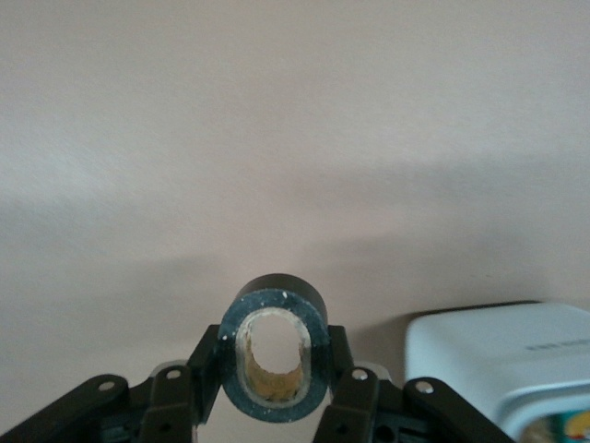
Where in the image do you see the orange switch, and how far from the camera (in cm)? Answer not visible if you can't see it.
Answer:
not visible
